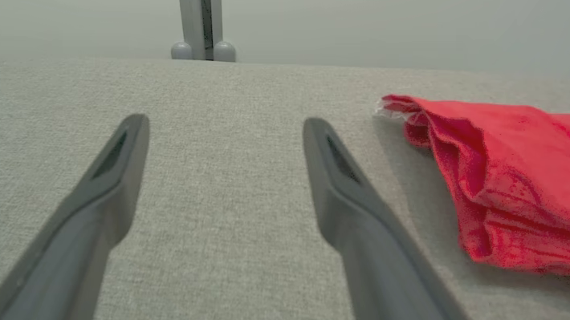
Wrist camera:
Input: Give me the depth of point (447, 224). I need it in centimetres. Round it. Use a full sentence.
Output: From the lens, point (447, 224) is about 24 centimetres away.
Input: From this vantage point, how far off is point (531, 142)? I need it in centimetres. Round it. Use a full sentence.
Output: The distance from the camera to point (531, 142) is 23 centimetres.
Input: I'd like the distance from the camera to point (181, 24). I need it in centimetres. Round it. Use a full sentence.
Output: Measured from the camera, point (181, 24) is 63 centimetres away.
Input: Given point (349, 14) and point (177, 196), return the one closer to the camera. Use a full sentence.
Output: Between point (349, 14) and point (177, 196), the one more in the foreground is point (177, 196).
